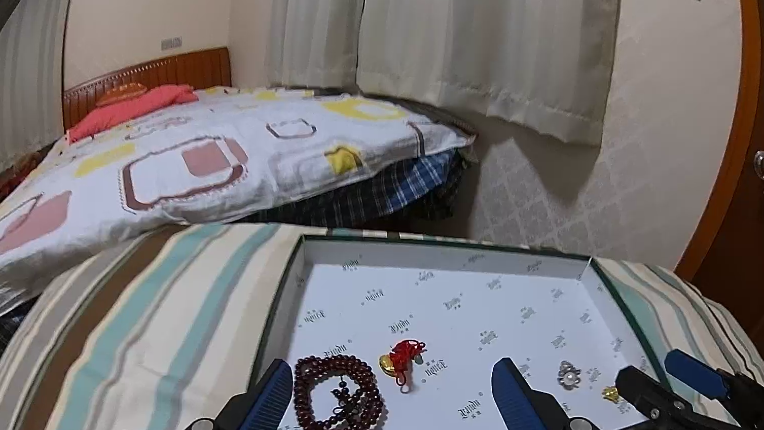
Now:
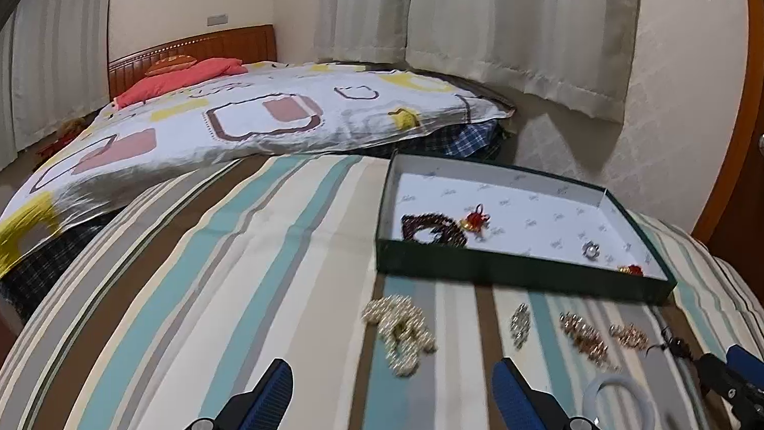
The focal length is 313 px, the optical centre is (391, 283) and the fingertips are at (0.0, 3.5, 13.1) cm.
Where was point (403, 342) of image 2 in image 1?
out of view
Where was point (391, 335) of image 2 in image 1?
out of view
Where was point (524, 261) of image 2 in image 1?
out of view
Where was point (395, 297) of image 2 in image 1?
out of view
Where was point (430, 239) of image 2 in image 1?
[328, 412]
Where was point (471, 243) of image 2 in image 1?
[389, 406]
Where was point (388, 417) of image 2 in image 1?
out of view
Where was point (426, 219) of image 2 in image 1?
[328, 366]
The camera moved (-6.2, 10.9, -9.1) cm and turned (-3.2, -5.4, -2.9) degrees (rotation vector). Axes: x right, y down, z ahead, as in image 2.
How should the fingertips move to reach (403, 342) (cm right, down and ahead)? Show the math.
Match in image 1: out of view, so can't triangulate
Depth by eye ≈ 20.4 cm
Right of the camera = (x - centre x) × depth / focal length = (403 - 391) × 20.4 / 313 = 0.8 cm
Down from the camera = (y - centre y) × depth / focal length = (342 - 283) × 20.4 / 313 = 3.8 cm
From the fingertips = (right, down, depth) - fingertips = (0.8, 3.8, 20.4) - (0.0, 3.5, 13.1) = (0.8, 0.3, 7.3) cm
If I closed now, would that point be between the fingertips? no
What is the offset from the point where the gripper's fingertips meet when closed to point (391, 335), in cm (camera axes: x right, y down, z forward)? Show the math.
Match in image 1: out of view, so can't triangulate
Depth by eye ≈ 20.2 cm
Right of the camera = (x - centre x) × depth / focal length = (391 - 391) × 20.2 / 313 = 0.0 cm
Down from the camera = (y - centre y) × depth / focal length = (335 - 283) × 20.2 / 313 = 3.4 cm
From the fingertips = (right, down, depth) - fingertips = (0.0, 3.4, 20.2) - (0.0, 3.5, 13.1) = (0.0, -0.1, 7.1) cm
If I closed now, would that point be between the fingertips? no
